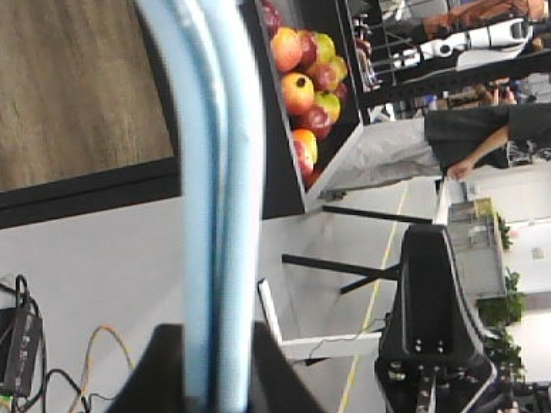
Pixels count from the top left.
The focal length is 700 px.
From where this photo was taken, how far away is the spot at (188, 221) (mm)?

Roughly 90 mm.

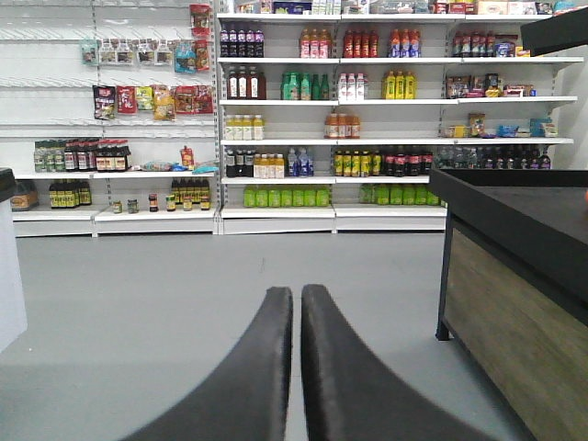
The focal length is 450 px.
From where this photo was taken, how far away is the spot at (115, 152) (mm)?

Roughly 3402 mm.

